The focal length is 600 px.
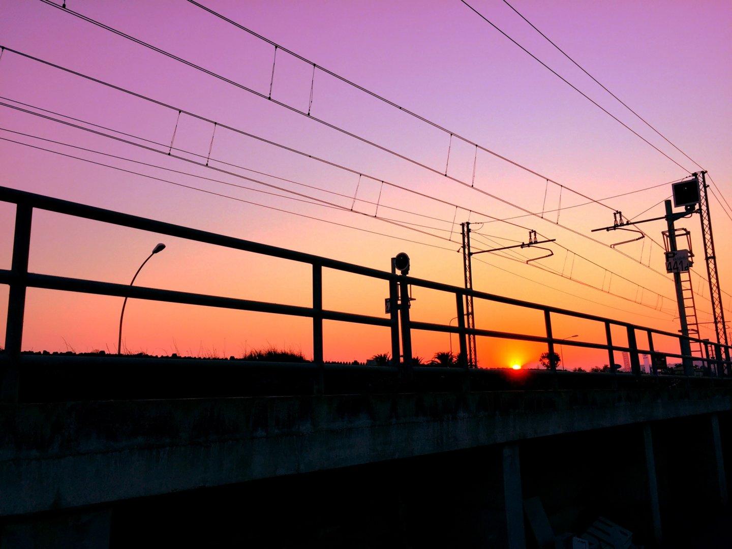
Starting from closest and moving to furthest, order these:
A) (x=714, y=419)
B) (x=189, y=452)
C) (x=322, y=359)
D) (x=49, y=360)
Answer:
(x=49, y=360), (x=189, y=452), (x=322, y=359), (x=714, y=419)

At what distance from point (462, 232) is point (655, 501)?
22634mm

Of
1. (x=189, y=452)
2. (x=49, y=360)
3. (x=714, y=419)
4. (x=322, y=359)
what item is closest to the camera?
(x=49, y=360)

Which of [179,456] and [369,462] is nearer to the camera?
[179,456]

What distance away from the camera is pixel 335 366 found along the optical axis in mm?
4543

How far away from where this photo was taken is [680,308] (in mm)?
21203

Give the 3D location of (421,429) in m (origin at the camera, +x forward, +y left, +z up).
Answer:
(5.46, -0.51, -1.41)

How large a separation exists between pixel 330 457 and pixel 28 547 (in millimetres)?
2111

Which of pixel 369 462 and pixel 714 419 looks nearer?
pixel 369 462

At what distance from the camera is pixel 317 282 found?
15.4ft

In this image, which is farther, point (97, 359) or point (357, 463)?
point (357, 463)

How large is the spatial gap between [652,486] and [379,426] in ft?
25.7

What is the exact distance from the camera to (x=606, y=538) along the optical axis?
9273 millimetres

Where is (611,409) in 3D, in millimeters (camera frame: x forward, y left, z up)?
(9156, -3758, -2076)

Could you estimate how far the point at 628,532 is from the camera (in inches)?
371

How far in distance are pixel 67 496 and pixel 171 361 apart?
85cm

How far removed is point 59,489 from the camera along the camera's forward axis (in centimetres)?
302

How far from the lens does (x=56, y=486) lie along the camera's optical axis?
119 inches

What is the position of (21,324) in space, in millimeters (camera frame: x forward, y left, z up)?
(3098, 1785, -260)

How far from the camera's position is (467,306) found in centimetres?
2952

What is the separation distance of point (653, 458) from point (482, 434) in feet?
21.1

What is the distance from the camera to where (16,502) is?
286cm

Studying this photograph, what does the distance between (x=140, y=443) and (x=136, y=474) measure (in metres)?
0.17
